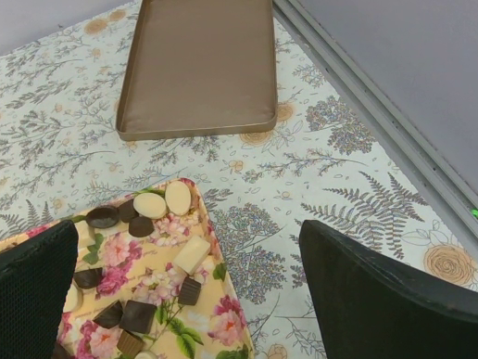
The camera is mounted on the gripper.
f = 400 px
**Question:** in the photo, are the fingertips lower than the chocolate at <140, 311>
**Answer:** no

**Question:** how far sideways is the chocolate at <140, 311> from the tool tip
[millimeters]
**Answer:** 47 left

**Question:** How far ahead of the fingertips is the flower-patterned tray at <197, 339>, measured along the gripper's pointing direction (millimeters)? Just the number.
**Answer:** 41

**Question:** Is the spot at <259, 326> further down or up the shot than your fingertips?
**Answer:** down

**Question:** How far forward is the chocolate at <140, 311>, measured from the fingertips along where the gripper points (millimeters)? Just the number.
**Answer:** 63

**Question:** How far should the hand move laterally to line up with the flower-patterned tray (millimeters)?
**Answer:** 6 right

